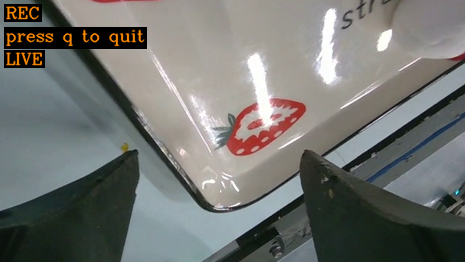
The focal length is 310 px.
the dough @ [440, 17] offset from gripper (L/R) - Right by 12cm.
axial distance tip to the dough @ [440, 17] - 7cm.
